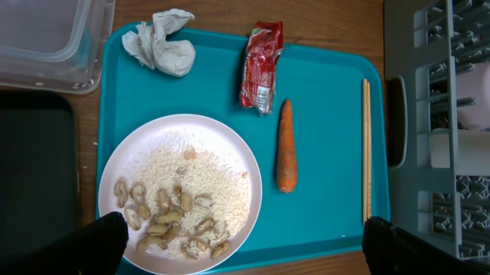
- camera frame is x right, y down, z forward. where is the red crinkled snack wrapper, in mm?
= (26, -126, 338)
